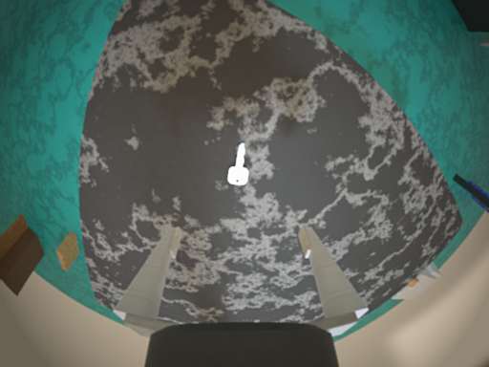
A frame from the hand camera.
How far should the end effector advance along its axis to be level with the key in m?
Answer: 0.081
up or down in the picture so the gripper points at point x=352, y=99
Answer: up
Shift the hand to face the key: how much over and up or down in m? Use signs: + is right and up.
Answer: [-0.001, 0.009]
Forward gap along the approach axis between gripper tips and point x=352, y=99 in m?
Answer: 0.088
